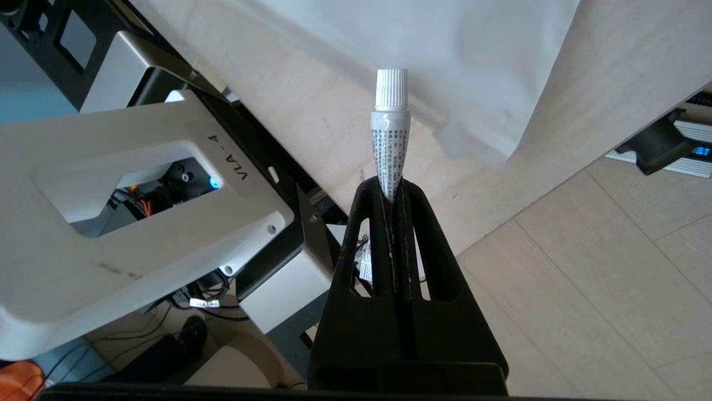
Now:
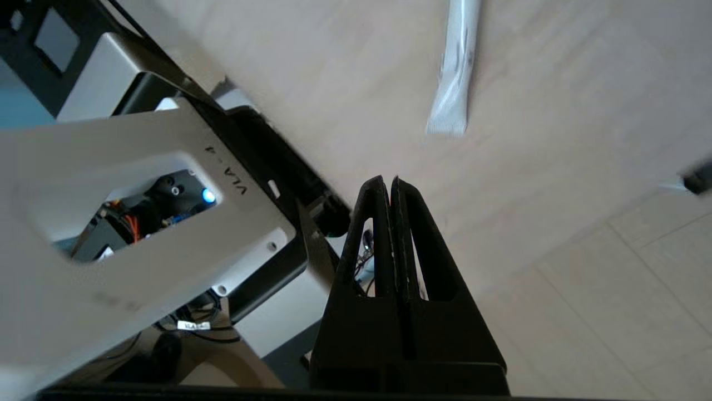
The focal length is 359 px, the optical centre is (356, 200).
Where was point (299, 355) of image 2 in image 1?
[300, 331]
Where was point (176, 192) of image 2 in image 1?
[186, 179]
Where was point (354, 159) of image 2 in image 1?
[323, 142]
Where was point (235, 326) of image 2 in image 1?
[240, 304]
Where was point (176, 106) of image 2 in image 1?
[182, 98]
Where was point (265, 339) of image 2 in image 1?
[268, 316]
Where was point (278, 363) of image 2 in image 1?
[281, 339]
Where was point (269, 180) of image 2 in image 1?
[269, 167]
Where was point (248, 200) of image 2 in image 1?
[248, 185]
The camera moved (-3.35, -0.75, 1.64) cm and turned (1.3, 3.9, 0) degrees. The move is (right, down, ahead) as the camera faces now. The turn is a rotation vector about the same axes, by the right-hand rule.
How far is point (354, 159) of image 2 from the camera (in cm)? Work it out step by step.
Same point in image 1: (323, 142)
Lens distortion: small
Corrected for the turn = (323, 142) rotated by (-1.3, -3.9, 0) degrees = (298, 150)
Parallax in x = 298 - 354 = -56 px
Pixels from centre = 298 - 356 = -58 px
Depth = (focal length * move right - pixels from centre * move ahead) / parallax = (359 * (-3.35) - (-58) * 1.64) / (-56) = (-1202.65 - (-95.12)) / (-56) = -1107.53 / (-56) = 19.8 cm
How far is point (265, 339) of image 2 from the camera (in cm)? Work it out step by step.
Same point in image 1: (268, 316)
Lens distortion: small
Corrected for the turn = (268, 316) rotated by (-1.3, -3.9, 0) degrees = (241, 327)
Parallax in x = 241 - 265 = -24 px
Pixels from centre = 241 - 356 = -115 px
Depth = (focal length * move right - pixels from centre * move ahead) / parallax = (359 * (-3.35) - (-115) * 1.64) / (-24) = (-1202.65 - (-188.6)) / (-24) = -1014.05 / (-24) = 42.3 cm
